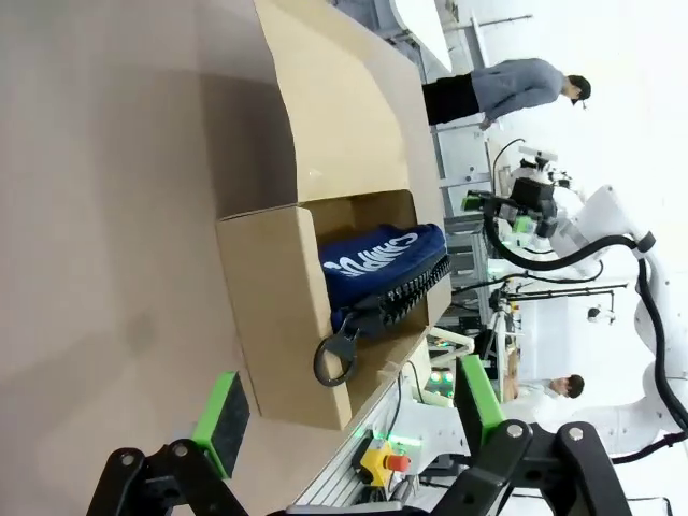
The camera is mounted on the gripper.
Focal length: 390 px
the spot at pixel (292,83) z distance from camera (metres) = 0.268
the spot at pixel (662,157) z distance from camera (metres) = 2.813
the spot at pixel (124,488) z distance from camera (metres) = 0.077
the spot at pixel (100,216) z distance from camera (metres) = 0.213
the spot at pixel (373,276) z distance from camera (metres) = 0.313
